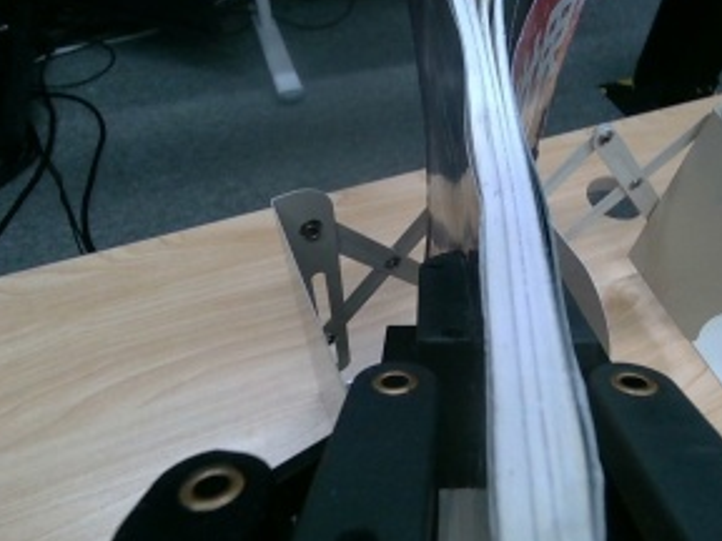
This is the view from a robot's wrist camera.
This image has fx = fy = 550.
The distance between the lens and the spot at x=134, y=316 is 0.38m.
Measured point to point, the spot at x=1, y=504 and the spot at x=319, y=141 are 1.20m apart.
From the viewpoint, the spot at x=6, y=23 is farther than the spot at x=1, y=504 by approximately 1.18m.
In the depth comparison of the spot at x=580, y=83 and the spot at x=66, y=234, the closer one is the spot at x=66, y=234.
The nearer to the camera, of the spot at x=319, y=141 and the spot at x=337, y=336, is the spot at x=337, y=336.
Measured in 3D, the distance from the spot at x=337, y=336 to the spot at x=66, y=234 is 1.15m.
